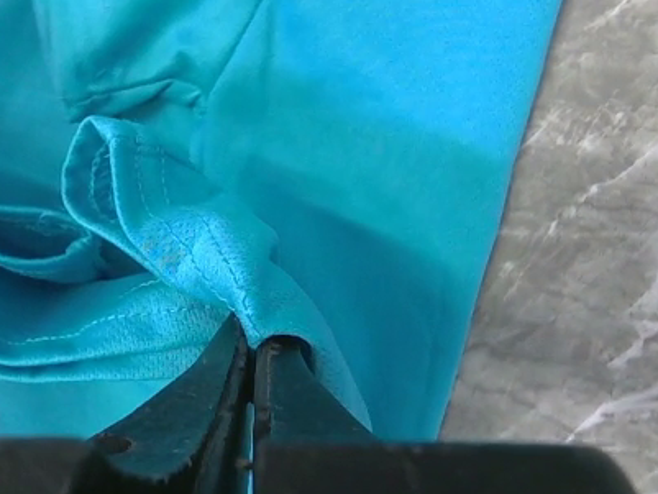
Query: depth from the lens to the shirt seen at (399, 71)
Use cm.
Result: About 20.4 cm from the camera.
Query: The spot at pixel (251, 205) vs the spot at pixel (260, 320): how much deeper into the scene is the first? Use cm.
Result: About 9.1 cm further away.
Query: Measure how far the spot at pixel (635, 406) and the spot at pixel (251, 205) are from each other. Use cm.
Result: Close to 13.9 cm.
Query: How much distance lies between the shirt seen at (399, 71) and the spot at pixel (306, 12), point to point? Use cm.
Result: approx 3.5 cm
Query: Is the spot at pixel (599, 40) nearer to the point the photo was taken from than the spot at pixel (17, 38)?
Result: yes
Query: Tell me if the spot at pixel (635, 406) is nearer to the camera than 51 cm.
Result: yes
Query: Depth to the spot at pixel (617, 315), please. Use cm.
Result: Estimated at 20.8 cm.
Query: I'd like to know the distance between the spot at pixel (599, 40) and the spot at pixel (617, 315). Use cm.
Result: roughly 8.4 cm
